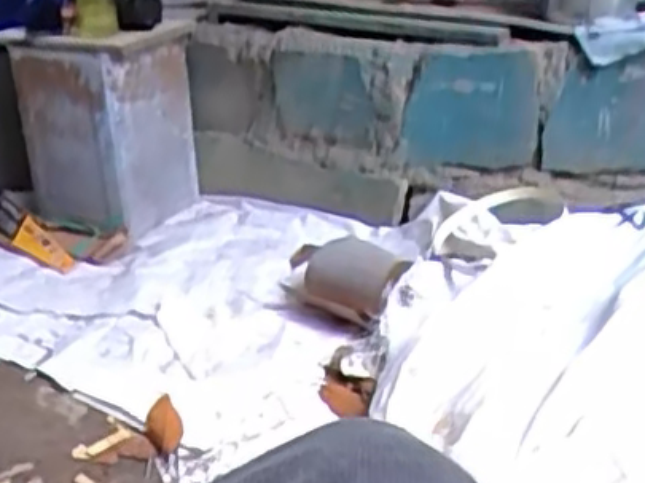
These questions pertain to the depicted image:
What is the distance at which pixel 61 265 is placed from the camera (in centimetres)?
163.5

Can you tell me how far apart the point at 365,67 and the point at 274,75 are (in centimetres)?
23.3

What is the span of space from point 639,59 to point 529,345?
19.59 inches

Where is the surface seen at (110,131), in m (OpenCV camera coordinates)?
(-0.365, -0.189, 1.633)

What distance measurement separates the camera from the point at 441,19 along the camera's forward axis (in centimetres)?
167.1

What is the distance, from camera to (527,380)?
1.21 metres

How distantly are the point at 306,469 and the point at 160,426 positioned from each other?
88.3 centimetres

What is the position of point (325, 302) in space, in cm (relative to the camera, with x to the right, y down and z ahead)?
(0.5, 8.8, 138.9)

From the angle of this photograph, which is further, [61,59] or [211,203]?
[211,203]

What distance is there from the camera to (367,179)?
1678 millimetres

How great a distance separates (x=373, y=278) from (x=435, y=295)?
10.1 centimetres

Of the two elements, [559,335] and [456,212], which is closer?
[559,335]

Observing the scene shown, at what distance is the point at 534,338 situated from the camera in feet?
4.17

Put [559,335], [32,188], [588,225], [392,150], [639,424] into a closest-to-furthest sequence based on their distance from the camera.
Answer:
1. [639,424]
2. [559,335]
3. [588,225]
4. [392,150]
5. [32,188]

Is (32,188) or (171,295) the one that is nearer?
(171,295)

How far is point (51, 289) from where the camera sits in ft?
5.07

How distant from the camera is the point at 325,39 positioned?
5.352ft

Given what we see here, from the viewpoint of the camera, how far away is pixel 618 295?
130.5cm

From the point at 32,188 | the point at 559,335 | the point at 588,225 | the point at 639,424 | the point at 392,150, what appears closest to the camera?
the point at 639,424

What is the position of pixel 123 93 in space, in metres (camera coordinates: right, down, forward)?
(-0.346, -0.257, 1.646)

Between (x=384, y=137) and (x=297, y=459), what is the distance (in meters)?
1.26

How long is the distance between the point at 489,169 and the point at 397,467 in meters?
1.26

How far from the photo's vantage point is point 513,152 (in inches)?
62.98
